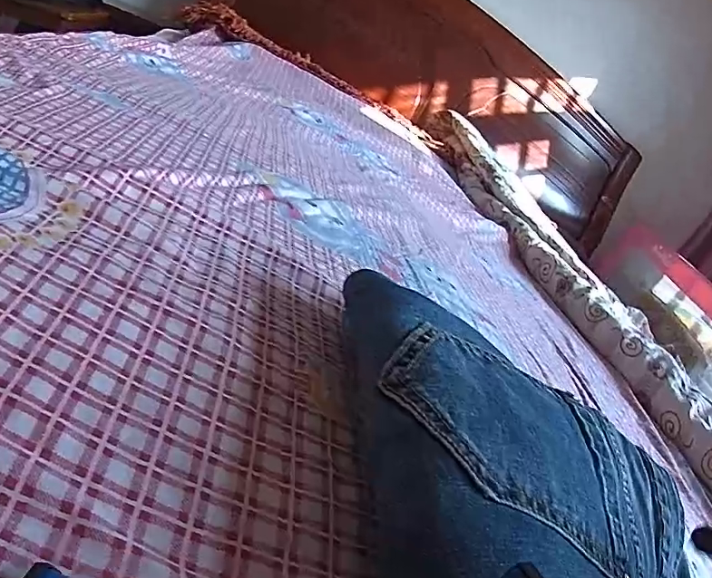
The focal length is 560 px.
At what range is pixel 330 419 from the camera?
22.1 centimetres

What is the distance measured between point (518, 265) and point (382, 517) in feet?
3.563

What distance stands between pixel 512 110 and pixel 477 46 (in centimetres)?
27.3

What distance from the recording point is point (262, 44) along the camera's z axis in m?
1.382

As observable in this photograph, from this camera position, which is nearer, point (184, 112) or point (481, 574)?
point (481, 574)

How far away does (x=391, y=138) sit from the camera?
4.428 ft

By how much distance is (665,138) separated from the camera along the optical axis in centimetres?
219.0

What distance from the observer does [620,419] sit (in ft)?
2.124

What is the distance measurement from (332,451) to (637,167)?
243.1 cm

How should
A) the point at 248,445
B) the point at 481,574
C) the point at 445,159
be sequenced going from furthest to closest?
the point at 445,159 → the point at 248,445 → the point at 481,574

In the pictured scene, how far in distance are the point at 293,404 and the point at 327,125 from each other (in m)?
0.891

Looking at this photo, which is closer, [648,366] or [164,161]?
[164,161]

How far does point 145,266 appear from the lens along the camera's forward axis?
8.96 inches

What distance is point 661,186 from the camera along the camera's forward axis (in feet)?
7.515

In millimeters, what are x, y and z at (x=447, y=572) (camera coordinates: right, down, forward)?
(28, 77, 140)

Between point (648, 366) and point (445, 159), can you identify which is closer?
point (648, 366)

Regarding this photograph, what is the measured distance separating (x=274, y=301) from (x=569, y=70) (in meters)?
2.172

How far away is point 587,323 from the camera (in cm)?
100.6

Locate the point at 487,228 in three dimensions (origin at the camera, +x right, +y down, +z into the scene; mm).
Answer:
(278, -135, 1165)

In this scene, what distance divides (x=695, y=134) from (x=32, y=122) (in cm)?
268.1

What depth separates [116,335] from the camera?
0.179 m

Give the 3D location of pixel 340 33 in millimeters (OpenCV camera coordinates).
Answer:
(-25, -886, 1786)

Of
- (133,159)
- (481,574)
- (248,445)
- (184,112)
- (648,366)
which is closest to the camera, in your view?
(481,574)
